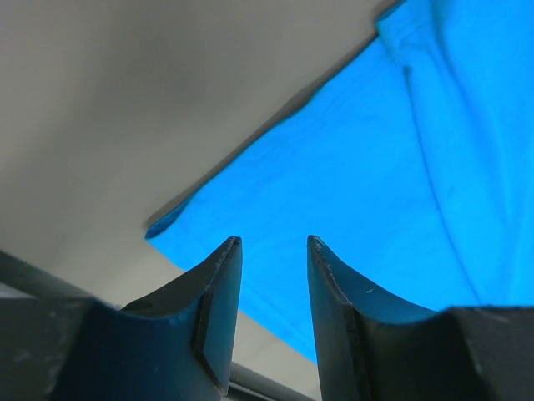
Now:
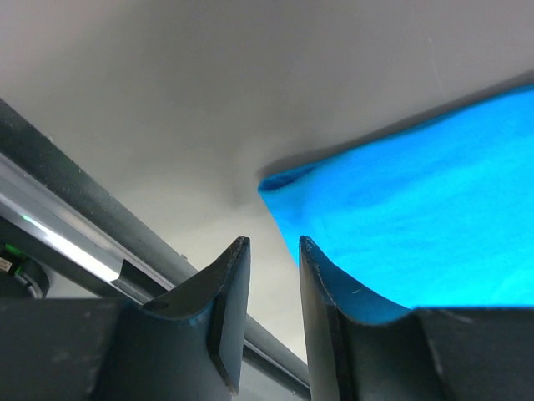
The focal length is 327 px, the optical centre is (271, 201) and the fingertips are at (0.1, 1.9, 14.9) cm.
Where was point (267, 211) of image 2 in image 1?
[158, 252]
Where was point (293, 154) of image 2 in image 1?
[166, 203]
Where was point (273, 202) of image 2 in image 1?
[161, 243]
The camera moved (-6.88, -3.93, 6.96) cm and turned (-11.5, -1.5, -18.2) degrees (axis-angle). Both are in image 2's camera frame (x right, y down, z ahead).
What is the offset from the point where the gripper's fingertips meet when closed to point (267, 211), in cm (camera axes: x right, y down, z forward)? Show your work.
In image 1: (158, 252)
Lens distortion: small
With the camera's turn undone = (158, 252) rotated by (11.5, 1.5, 18.2) degrees = (168, 151)
Shift in x = 168 - 267 = -99 px
Pixels from centre = 168 - 271 = -103 px
Depth = (focal length * move right - pixels from centre * move ahead) / shift = (327 * (-6.88) - (-103) * 6.96) / (-99) = (-2249.76 - (-716.88)) / (-99) = -1532.88 / (-99) = 15.5 cm
Right of the camera = (x - centre x) * depth / focal length = (267 - 271) * 15.5 / 327 = -0.2 cm
Down from the camera = (y - centre y) * depth / focal length = (211 - 201) * 15.5 / 327 = 0.5 cm
Offset = (right, down, depth) - fingertips = (-0.2, 0.5, 15.5) - (0.1, 1.9, 14.9) = (-0.3, -1.4, 0.6) cm
Would closing now pinch that exact spot? maybe
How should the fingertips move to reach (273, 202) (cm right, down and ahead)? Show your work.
In image 1: (161, 243)
Lens distortion: small
With the camera's turn undone = (161, 243) rotated by (11.5, 1.5, 18.2) degrees = (173, 143)
Shift in x = 173 - 273 = -100 px
Pixels from centre = 173 - 271 = -98 px
Depth = (focal length * move right - pixels from centre * move ahead) / shift = (327 * (-6.88) - (-98) * 6.96) / (-100) = (-2249.76 - (-682.08)) / (-100) = -1567.68 / (-100) = 15.7 cm
Right of the camera = (x - centre x) * depth / focal length = (273 - 271) * 15.7 / 327 = 0.1 cm
Down from the camera = (y - centre y) * depth / focal length = (202 - 201) * 15.7 / 327 = 0.0 cm
Offset = (right, down, depth) - fingertips = (0.1, 0.0, 15.7) - (0.1, 1.9, 14.9) = (0.0, -1.9, 0.8) cm
Would closing now pinch that exact spot? no
